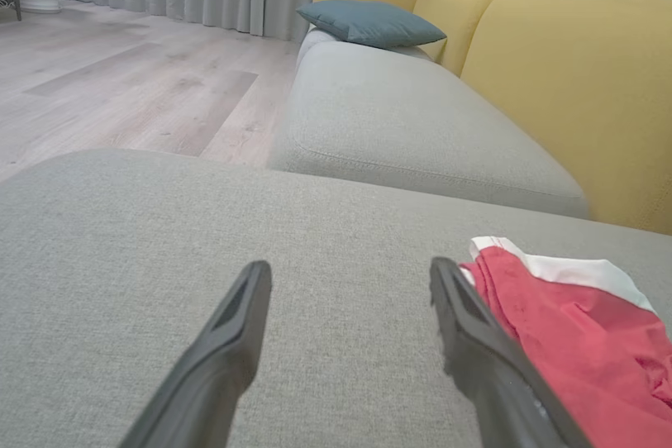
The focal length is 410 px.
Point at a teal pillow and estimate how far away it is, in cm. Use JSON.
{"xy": [368, 23], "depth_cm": 157.9}
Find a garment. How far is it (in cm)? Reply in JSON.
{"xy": [569, 307], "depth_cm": 25.3}
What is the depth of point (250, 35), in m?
3.424
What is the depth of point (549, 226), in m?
0.455
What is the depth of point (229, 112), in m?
1.680
